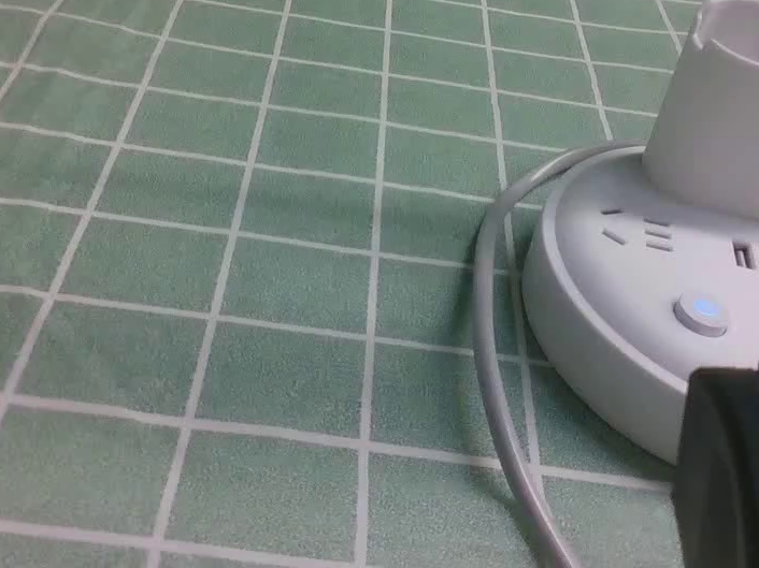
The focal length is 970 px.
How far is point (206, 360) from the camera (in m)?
0.294
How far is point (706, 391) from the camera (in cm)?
10.8
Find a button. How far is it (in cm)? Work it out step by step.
Location: (701, 311)
Edge pixels: (675, 302), (727, 324)
Size in pixels = √((727 - 675)² + (324 - 302)²) = 56 px
Actual size ≈ 1.6 cm
Distance = focal length · actual size / size in pixels = 970 · 1.6 / 56 = 27.7 cm
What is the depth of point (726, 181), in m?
0.321
